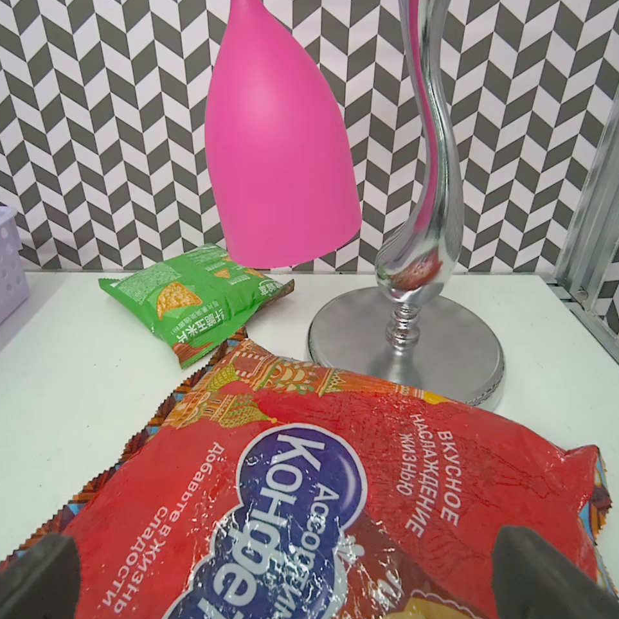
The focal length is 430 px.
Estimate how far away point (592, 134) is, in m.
0.401
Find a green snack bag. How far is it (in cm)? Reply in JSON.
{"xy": [195, 298], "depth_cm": 36.5}
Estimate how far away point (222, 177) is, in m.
0.224
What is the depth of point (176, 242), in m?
0.467
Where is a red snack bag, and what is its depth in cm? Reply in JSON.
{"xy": [293, 528], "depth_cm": 18.3}
